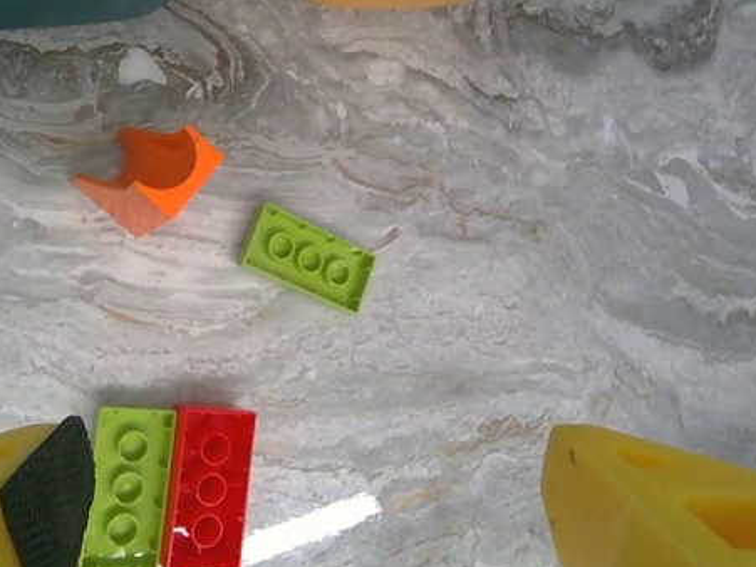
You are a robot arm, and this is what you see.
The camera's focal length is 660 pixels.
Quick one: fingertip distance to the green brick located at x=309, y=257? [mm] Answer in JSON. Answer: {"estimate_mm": 224}
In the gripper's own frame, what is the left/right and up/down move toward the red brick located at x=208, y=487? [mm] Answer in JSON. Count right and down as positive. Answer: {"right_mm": -42, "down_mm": 145}
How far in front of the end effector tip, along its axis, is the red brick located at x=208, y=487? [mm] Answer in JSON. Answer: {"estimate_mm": 125}
